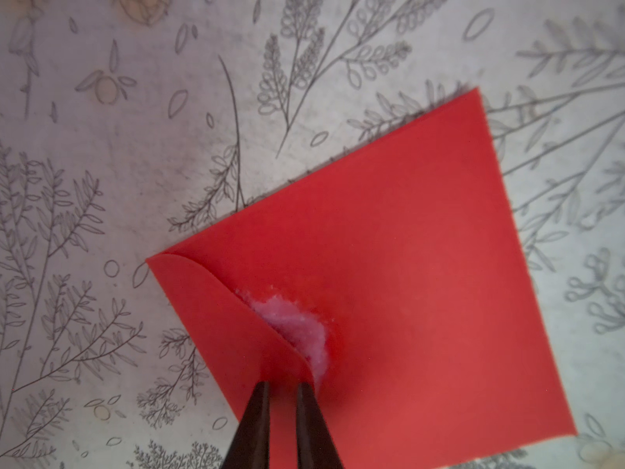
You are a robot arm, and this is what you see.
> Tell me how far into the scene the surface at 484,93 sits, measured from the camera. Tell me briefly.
Roughly 7 centimetres.
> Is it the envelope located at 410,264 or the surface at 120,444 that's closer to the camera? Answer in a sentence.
That's the envelope located at 410,264.
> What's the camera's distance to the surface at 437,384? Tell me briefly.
9 centimetres.
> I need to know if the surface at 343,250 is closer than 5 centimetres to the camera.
No
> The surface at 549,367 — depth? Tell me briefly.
Somewhere near 9 centimetres.
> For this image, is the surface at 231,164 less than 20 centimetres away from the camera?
Yes
